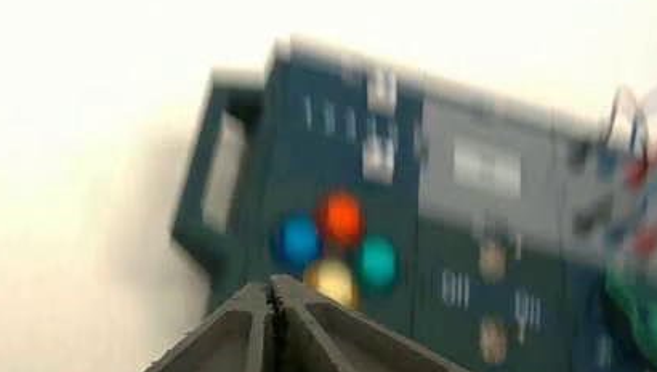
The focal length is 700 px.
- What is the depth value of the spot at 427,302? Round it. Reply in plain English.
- The spot at 427,302 sits about 43 cm away.
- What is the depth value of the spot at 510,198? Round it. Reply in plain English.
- The spot at 510,198 sits about 49 cm away.
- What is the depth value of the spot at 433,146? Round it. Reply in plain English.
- The spot at 433,146 sits about 49 cm away.
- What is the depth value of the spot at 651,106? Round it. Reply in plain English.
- The spot at 651,106 sits about 73 cm away.
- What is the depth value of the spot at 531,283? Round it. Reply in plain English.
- The spot at 531,283 sits about 46 cm away.
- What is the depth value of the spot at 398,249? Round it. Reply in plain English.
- The spot at 398,249 sits about 44 cm away.
